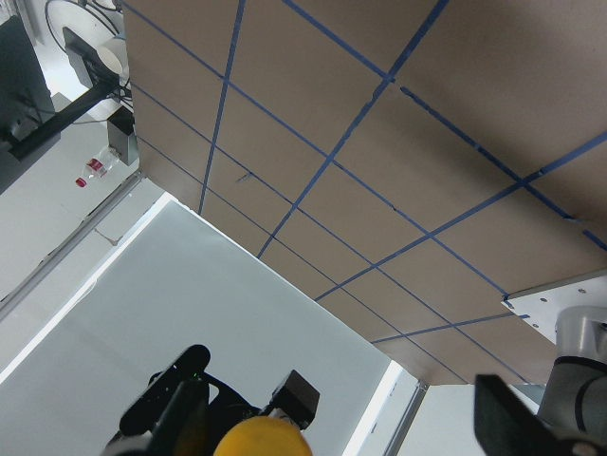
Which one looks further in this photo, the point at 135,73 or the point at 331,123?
the point at 135,73

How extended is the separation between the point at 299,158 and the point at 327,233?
0.245 meters

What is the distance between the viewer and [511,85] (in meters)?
0.520

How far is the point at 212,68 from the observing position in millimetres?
807

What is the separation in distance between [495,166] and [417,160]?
12.0 cm

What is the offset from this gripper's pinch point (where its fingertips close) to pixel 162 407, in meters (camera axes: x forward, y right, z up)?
(0.175, -0.120, -0.078)

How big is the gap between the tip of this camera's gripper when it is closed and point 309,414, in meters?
0.121

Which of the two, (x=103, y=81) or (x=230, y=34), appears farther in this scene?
(x=103, y=81)

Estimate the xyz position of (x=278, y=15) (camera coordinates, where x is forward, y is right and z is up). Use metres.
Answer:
(0.630, -0.039, 0.303)

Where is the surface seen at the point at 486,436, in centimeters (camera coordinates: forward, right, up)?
(13.7, 5.6, -6.5)

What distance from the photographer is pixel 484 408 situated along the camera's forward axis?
0.452 feet

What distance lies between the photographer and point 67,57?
1.235 meters

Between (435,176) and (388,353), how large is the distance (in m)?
0.937

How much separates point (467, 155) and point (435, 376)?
39.04 inches

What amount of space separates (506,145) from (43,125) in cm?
109.6

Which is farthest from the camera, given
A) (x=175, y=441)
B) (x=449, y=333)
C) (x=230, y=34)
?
(x=449, y=333)

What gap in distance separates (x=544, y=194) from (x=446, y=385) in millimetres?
988

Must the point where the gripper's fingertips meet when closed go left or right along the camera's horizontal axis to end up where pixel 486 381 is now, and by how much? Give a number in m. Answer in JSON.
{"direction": "right", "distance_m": 0.044}

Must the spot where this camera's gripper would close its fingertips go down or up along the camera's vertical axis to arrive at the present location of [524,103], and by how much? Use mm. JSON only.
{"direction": "up", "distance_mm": 207}

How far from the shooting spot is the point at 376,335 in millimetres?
1426

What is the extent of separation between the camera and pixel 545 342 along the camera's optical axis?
2.990 feet

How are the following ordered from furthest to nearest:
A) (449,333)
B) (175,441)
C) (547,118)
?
1. (449,333)
2. (547,118)
3. (175,441)

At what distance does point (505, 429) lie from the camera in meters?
0.122

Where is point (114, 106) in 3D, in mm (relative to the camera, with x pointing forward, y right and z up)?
(1313, -569, 360)

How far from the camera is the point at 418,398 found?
1.596m

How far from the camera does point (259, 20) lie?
2.153 ft

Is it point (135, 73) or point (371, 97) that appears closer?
point (371, 97)
